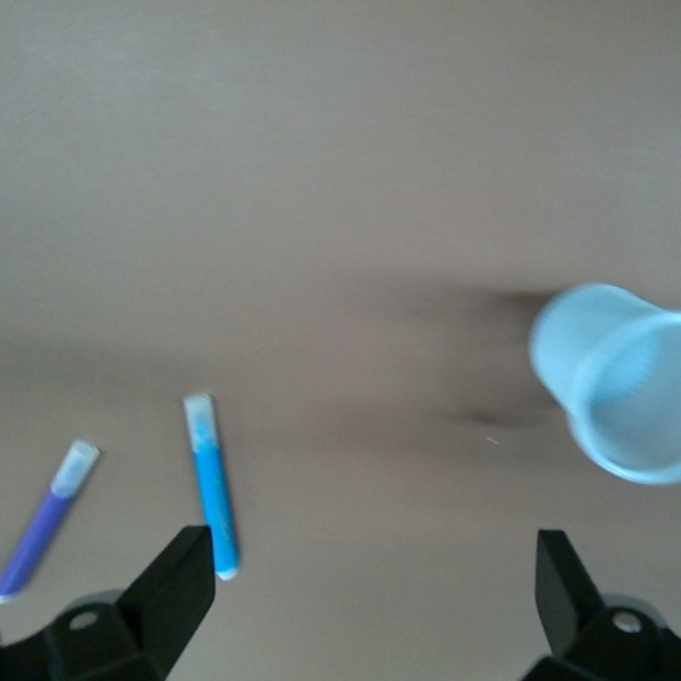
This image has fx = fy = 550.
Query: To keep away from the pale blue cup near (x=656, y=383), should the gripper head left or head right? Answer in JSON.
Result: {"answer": "left"}
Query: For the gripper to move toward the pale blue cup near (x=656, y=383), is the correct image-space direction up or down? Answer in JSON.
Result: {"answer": "up"}
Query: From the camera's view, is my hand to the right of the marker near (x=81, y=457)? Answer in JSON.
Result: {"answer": true}
